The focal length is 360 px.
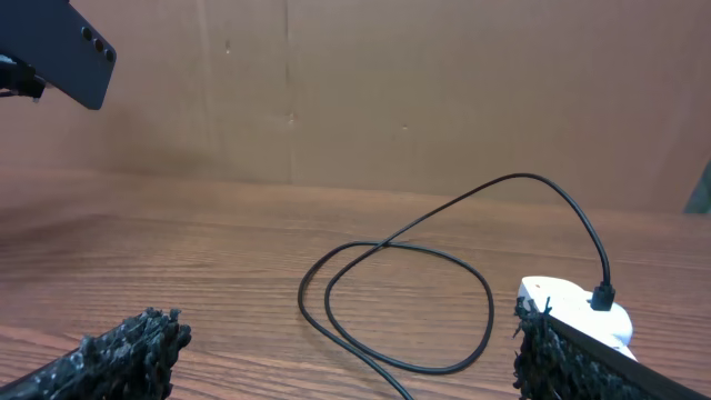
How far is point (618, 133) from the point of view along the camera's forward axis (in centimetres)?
54.6

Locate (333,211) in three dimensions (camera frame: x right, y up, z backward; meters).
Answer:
(-0.028, -0.020, -0.557)

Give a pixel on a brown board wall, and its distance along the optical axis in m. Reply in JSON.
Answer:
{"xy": [444, 90], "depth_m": 0.556}

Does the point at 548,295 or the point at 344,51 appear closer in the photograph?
the point at 548,295

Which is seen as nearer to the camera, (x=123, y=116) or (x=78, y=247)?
(x=78, y=247)

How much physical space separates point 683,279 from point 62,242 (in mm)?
769

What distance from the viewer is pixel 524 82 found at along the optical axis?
0.535m

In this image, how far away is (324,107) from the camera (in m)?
0.592

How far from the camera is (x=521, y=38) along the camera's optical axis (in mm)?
512

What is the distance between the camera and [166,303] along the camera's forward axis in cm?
36.8

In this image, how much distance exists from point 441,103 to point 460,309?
32.9 centimetres

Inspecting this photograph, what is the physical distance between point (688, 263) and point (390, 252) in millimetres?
370

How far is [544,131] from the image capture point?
559mm

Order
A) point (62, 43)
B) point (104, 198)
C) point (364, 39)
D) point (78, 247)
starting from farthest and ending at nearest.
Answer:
1. point (104, 198)
2. point (364, 39)
3. point (78, 247)
4. point (62, 43)

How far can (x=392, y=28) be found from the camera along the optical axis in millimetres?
531

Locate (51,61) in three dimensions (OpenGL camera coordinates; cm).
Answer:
(-27.0, 12.3, -32.1)

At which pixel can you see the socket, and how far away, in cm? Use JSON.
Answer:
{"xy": [578, 313], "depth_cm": 28.5}

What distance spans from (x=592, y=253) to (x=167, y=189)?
0.660 metres

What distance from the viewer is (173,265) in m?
0.429
